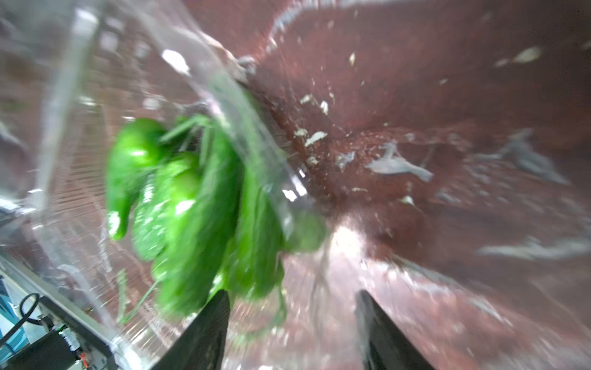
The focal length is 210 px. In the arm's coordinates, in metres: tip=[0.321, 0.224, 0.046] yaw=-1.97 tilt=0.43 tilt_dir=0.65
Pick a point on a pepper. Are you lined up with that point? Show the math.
Pepper: at (136, 154)
Going straight down, the gripper lands at: (312, 257)
Error right in the image ≈ -0.084 m
Error up in the image ≈ 0.058 m
Image right, in the arm's axes = (cos(yaw), sin(yaw)) = (cos(-1.97), sin(-1.97)) = (-0.389, -0.921)
Image up, in the arm's axes = (-sin(yaw), cos(yaw)) = (0.921, -0.389)
Move = error right × image right + error up × image up = -0.084 × (-0.389, -0.921) + 0.058 × (0.921, -0.389) = (0.086, 0.055) m
Goal = tip + move = (0.321, 0.224) + (0.086, 0.055) = (0.407, 0.279) m
Length of the move = √(0.086² + 0.055²) = 0.102 m
Lined up (within 0.02 m)? 0.102 ≥ 0.02, so no
